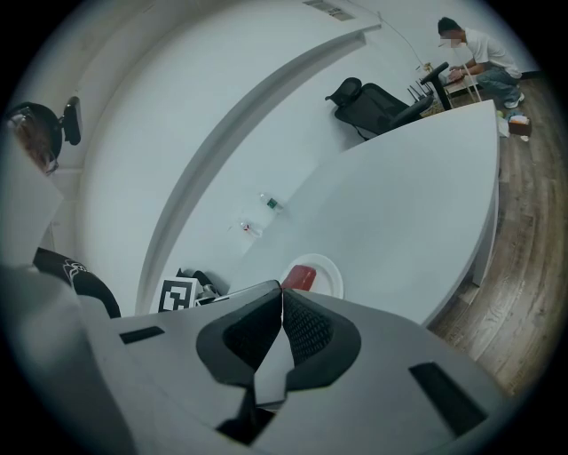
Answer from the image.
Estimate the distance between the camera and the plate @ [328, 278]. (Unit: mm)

That's 185 mm.

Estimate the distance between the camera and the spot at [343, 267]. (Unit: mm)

That's 187 mm.

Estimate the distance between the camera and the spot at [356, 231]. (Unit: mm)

That's 214 mm.

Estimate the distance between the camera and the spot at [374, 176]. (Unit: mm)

That's 261 mm.

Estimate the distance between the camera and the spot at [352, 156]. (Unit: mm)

That's 462 mm.

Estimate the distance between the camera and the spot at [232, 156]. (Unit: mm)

That's 902 mm.

